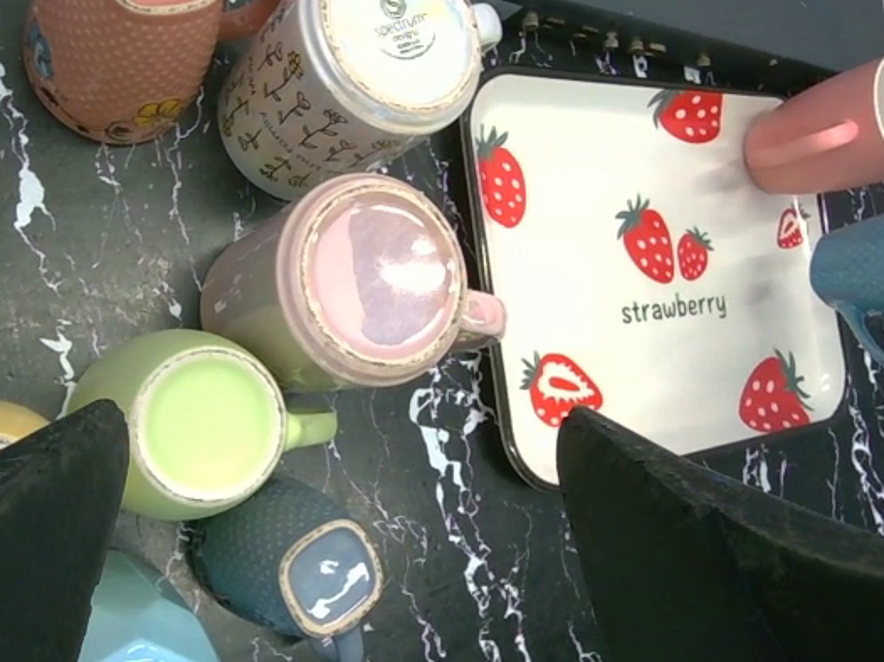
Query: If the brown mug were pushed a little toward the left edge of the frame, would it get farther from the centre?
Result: Yes
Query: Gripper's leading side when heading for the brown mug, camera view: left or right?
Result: Left
